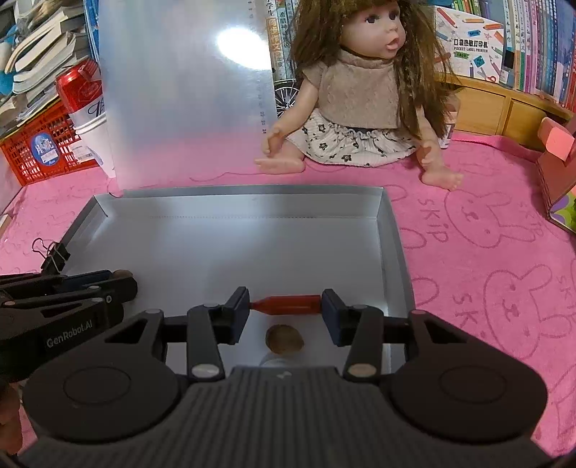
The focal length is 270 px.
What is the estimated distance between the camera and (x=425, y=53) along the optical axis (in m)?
0.20

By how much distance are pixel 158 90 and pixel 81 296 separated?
0.27m

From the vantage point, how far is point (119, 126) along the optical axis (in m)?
0.28

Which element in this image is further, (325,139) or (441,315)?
(325,139)

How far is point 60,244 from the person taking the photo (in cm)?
19.7

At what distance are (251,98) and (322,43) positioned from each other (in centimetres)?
10.5

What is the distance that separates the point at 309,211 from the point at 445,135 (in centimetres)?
21.4

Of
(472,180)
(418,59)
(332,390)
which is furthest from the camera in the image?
(472,180)

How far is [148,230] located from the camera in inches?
9.38

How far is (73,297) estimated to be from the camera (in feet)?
0.38

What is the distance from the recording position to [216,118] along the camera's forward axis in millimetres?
290

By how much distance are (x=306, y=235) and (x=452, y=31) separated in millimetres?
330

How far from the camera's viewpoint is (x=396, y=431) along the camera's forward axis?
0.04 m

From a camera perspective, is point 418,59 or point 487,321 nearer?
point 487,321

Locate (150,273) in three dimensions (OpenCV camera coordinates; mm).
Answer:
(-113, 37, 204)

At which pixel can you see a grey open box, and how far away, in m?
(392,230), 0.178 m

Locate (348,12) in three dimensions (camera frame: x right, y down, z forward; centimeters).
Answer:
(5.4, -18.4, 16.7)

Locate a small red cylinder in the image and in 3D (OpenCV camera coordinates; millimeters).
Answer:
(288, 304), at (2, 48, 166)

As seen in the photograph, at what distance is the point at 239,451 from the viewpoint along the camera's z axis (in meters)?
0.03

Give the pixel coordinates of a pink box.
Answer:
[558, 173]
